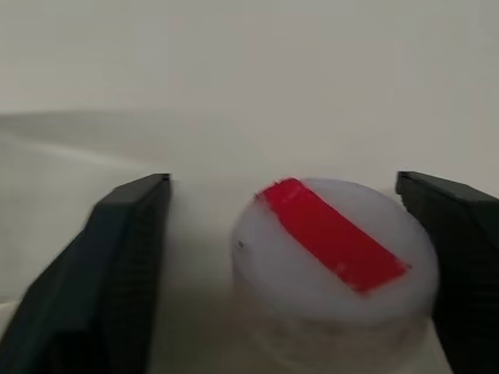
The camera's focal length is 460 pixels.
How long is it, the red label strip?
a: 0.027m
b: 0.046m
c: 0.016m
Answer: a: 0.027m
